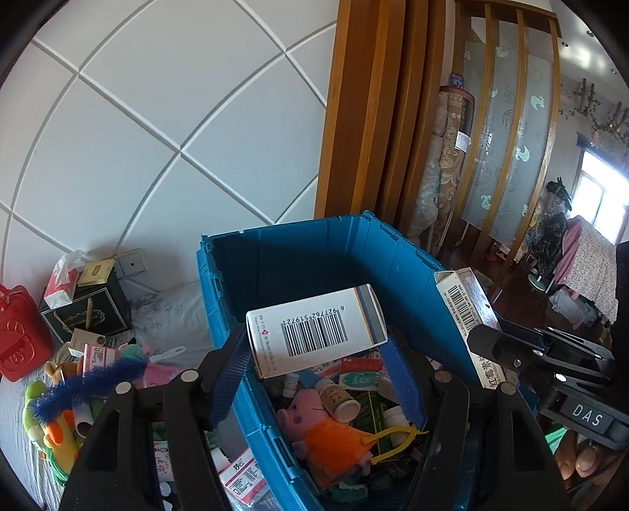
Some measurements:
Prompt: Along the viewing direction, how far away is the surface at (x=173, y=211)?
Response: Approximately 60.8 centimeters

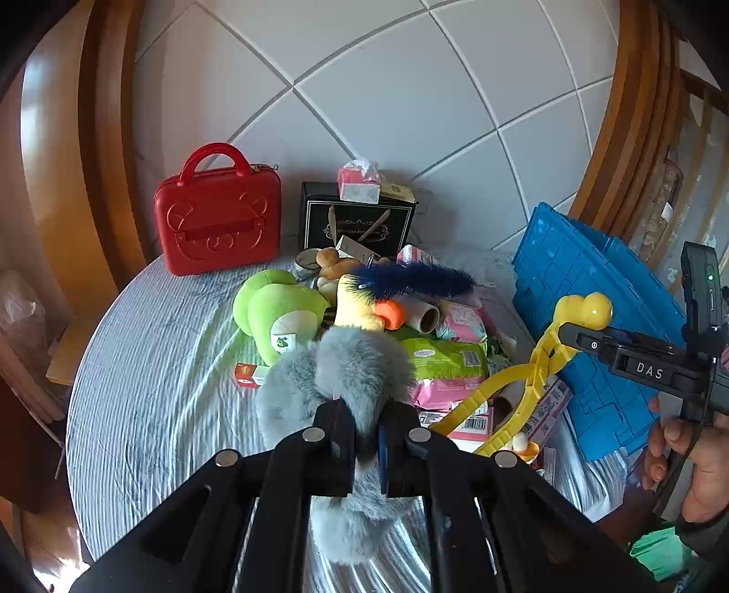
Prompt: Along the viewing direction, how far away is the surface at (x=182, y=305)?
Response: Approximately 53.0 centimeters

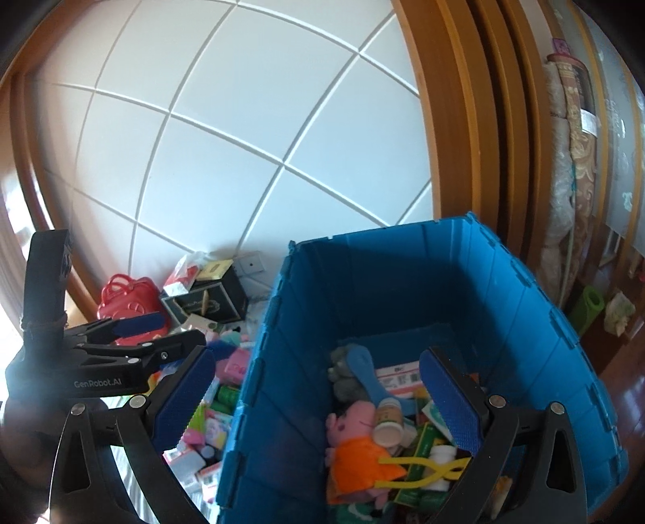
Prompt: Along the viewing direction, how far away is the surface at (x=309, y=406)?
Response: Approximately 36.9 centimeters

